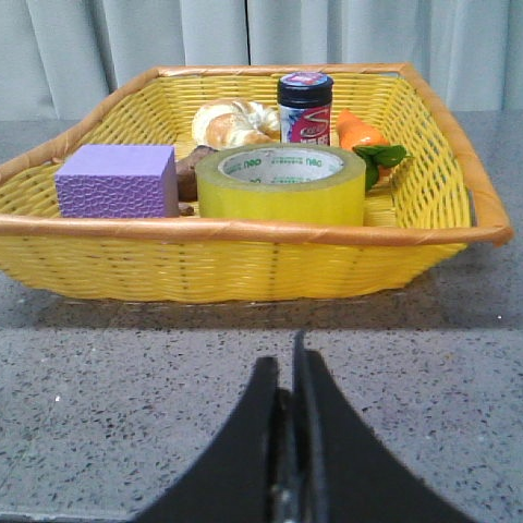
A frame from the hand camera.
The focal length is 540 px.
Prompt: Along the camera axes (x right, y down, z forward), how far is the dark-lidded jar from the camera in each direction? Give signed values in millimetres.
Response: (21, -118, 453)

